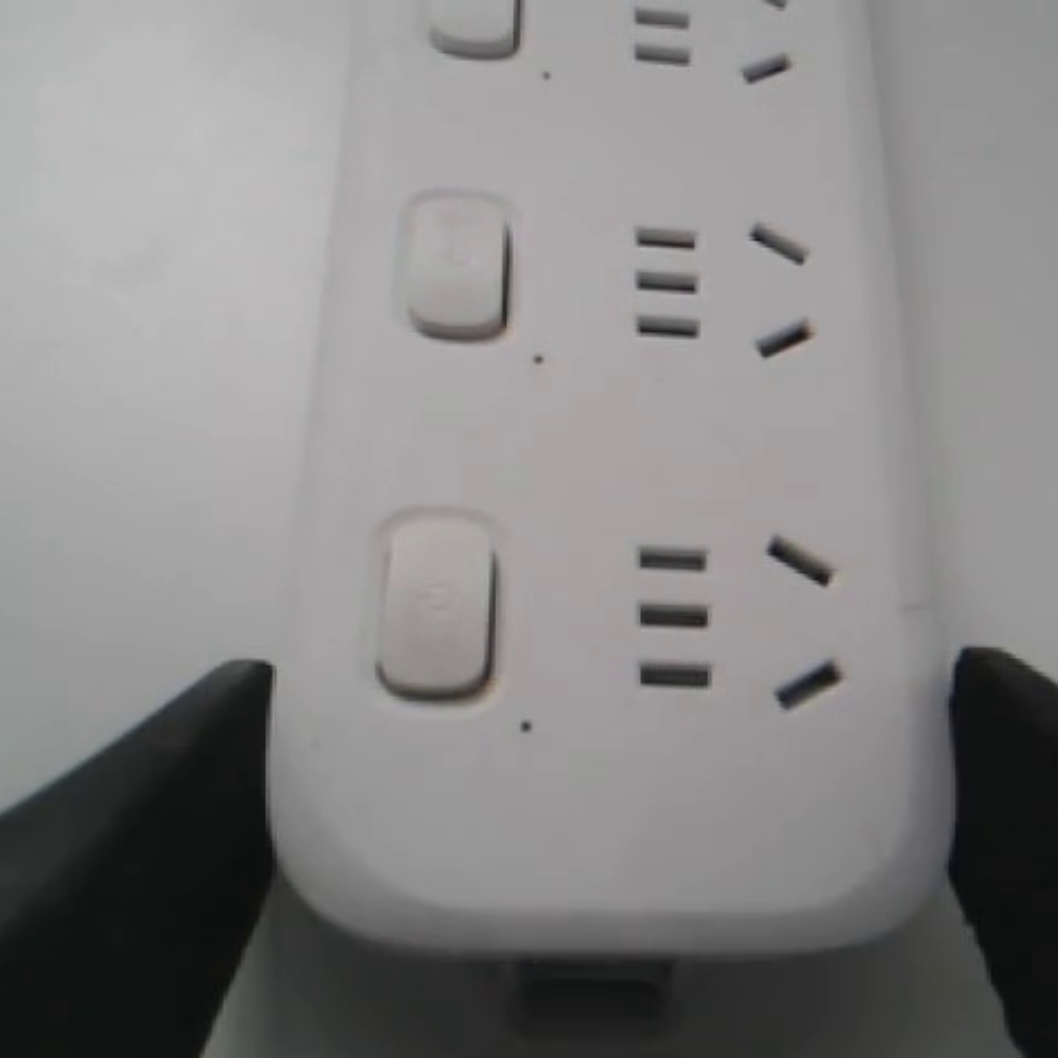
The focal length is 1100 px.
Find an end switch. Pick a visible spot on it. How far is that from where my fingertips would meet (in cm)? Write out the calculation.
Where the fingertips would meet: pixel (616, 778), depth ≈ 12.0 cm
End switch: pixel (440, 601), depth ≈ 11.0 cm
Ahead = object depth - fingertip depth = 11.0 - 12.0 = -1.0 cm
Right of the fingertips ≈ -1.8 cm
Down from the fingertips ≈ -2.0 cm
Straight-line distance = √(ahead² + right² + down²) = √((-1.0)² + (-1.8)² + (-2.0)²) = 2.9 cm
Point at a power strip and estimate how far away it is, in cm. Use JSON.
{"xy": [606, 445], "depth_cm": 11.9}
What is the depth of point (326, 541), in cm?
11.2
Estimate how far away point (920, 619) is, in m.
0.117
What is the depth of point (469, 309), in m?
0.124
